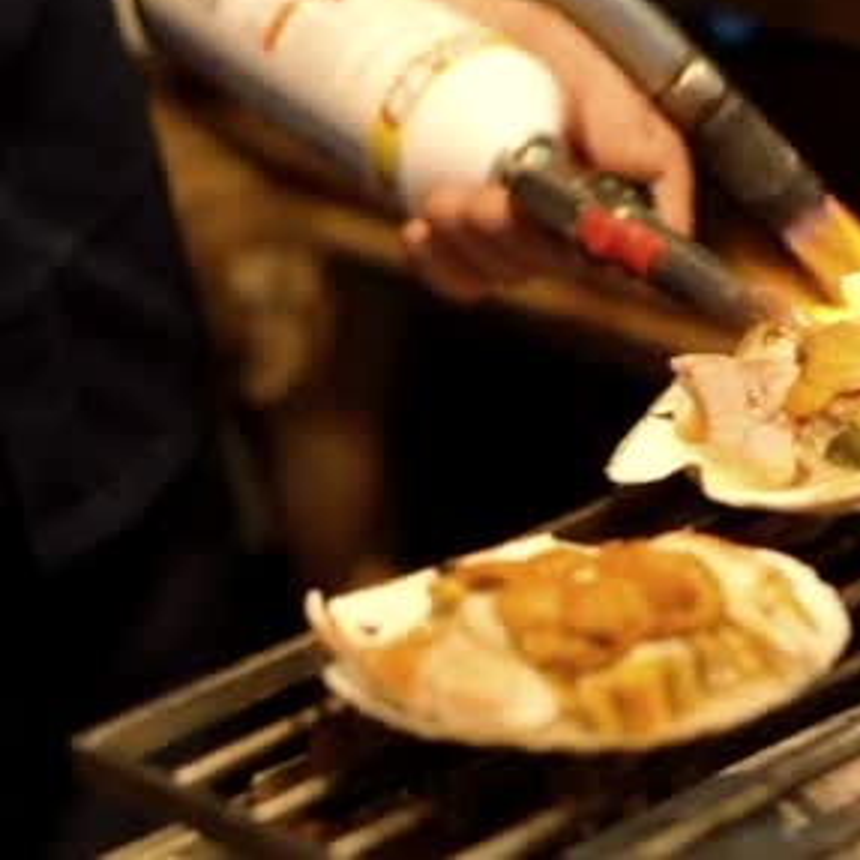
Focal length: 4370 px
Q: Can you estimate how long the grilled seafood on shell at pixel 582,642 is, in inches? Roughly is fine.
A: 5 inches
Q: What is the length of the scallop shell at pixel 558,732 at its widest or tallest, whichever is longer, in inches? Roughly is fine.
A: 5 inches
